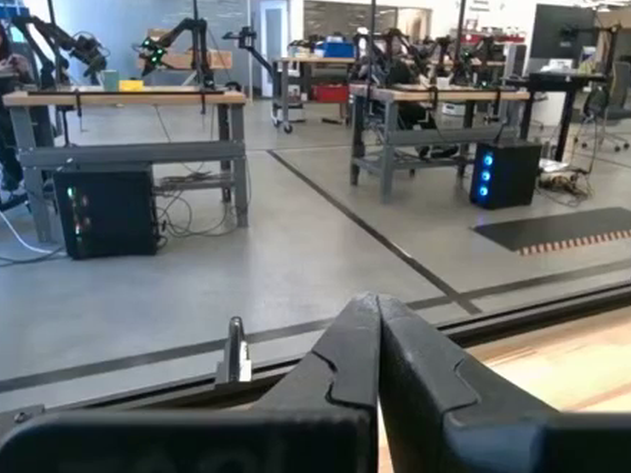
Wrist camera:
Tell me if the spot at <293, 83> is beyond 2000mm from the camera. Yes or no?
yes
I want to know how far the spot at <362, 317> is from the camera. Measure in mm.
around 94mm
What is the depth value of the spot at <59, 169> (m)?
around 2.492m
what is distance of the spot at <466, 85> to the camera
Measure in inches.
around 133.0in
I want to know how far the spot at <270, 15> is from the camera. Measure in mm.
around 4715mm
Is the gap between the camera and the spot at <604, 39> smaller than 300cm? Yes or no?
no
